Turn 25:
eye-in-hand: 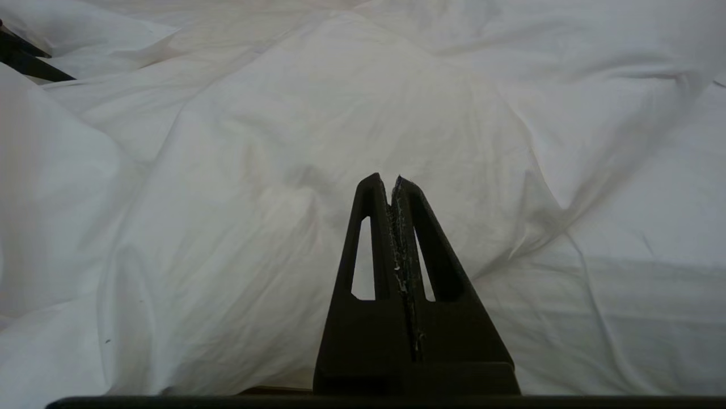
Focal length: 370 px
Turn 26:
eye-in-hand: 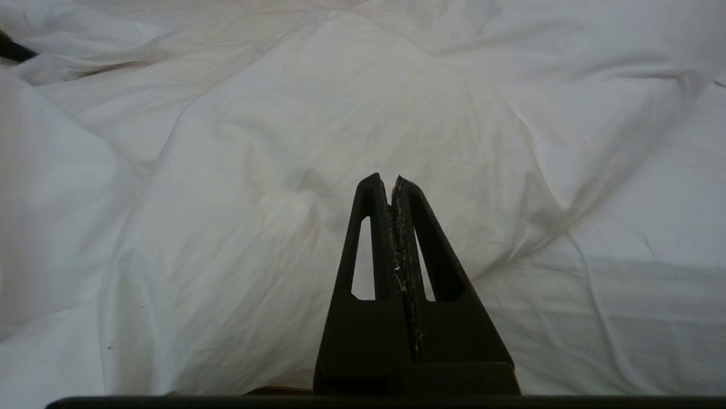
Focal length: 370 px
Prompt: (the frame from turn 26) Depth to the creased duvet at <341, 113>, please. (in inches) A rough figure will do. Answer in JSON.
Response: {"result_in": 10}

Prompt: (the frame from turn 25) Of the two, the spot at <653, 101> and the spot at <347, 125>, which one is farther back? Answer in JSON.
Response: {"result": "spot at <653, 101>"}

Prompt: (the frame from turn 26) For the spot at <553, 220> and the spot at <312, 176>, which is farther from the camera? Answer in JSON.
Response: {"result": "spot at <553, 220>"}

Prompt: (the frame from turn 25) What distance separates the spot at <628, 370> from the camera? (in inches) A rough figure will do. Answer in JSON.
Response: {"result_in": 15}

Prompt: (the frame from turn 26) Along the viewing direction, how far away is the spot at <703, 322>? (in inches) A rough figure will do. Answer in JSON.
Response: {"result_in": 13}

